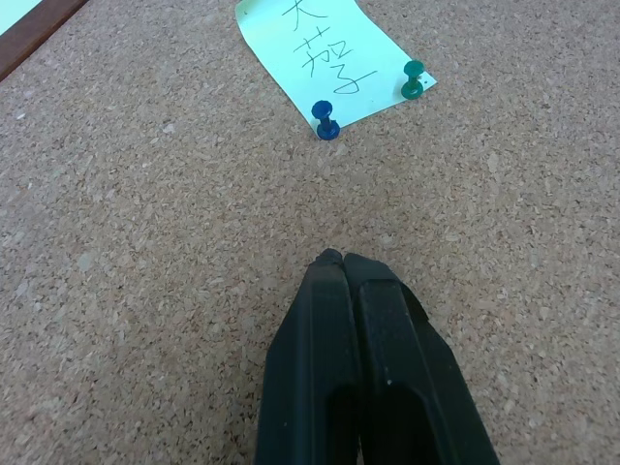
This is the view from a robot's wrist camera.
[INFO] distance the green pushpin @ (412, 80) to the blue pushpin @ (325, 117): 0.037m
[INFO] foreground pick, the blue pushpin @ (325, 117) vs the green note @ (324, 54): The blue pushpin
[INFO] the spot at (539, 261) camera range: 0.106m
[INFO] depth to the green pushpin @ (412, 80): 0.134m
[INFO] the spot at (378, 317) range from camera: 0.064m
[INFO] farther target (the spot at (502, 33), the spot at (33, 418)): The spot at (502, 33)
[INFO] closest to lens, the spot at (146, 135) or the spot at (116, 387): The spot at (116, 387)
